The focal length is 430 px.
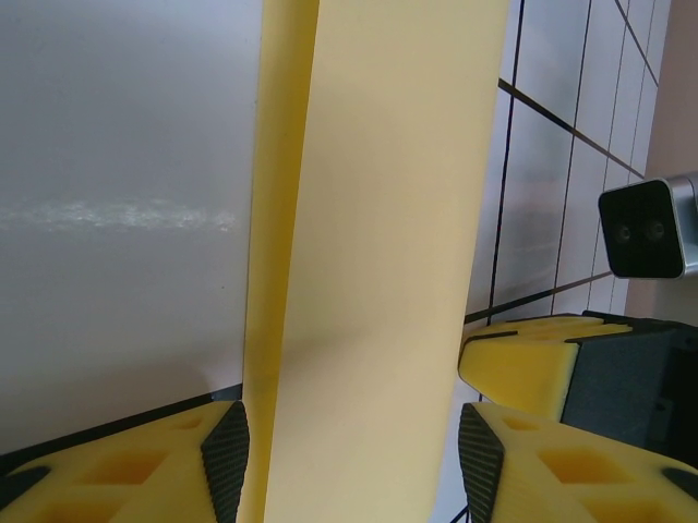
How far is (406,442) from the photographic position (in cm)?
14.1

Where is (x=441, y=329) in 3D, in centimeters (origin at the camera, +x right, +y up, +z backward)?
(3.2, -2.2, -14.6)

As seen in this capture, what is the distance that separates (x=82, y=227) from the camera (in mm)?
71

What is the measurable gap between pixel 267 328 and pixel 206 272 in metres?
0.02

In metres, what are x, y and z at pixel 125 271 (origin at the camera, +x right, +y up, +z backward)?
(-0.040, -0.001, -0.077)

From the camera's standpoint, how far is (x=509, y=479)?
0.218 ft

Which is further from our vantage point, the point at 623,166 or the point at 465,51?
the point at 623,166

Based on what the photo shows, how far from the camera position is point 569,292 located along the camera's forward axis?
307 mm

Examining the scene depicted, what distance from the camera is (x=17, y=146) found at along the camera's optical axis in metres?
0.06

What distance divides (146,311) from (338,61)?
0.217ft

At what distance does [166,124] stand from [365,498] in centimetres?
11.7

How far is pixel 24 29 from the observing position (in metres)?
0.06

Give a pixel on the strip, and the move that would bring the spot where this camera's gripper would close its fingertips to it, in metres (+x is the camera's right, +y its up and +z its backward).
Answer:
[371,251], offset (0.005, 0.038, -0.019)

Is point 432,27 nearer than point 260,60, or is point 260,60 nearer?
point 260,60

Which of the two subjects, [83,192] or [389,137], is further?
[389,137]

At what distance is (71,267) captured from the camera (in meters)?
0.07

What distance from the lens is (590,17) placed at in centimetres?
25.9

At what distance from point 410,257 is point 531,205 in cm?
12.9
